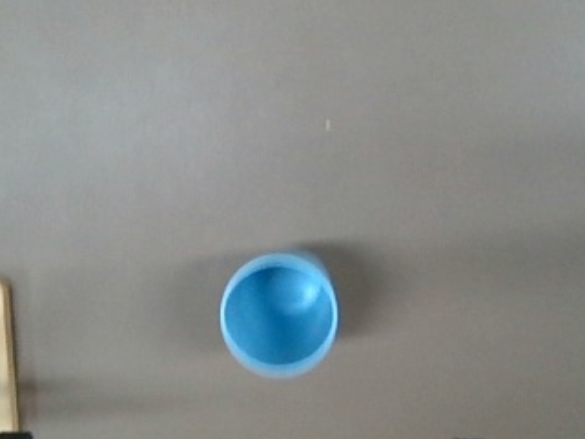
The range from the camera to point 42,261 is 0.588 m.
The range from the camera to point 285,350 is 0.509 m.
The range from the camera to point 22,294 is 0.593 m.
